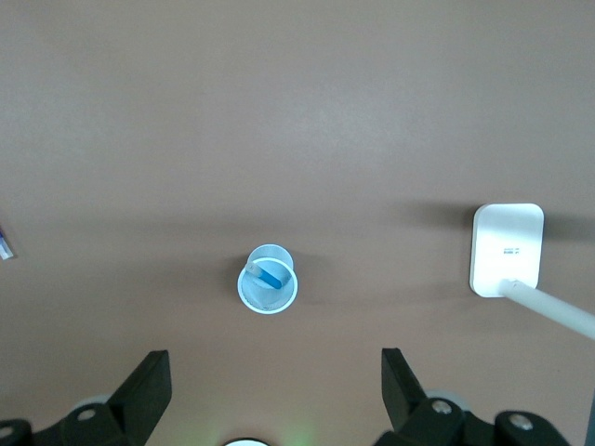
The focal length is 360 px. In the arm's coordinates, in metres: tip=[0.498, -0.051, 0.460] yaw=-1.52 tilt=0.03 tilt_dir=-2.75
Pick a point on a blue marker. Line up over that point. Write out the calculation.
Blue marker: pixel (253, 268)
Going straight down, the gripper lands at: (287, 219)
Gap right in the image ≈ -0.057 m
Gap up in the image ≈ -0.073 m
Image right, in the arm's axes = (cos(yaw), sin(yaw)) = (cos(-1.52), sin(-1.52)) = (0.051, -0.999)
Image up, in the arm's axes = (-sin(yaw), cos(yaw)) = (0.999, 0.051)
Move = gap right × image right + gap up × image up = -0.057 × (0.051, -0.999) + (-0.073) × (0.999, 0.051) = (-0.076, 0.053) m
Target = tip + move = (0.498, -0.051) + (-0.076, 0.053) = (0.422, 0.002) m
Length of the move = √((-0.076)² + 0.053²) = 0.093 m
Lined up before the move (within 0.02 m)? 0.093 ≥ 0.02, so no
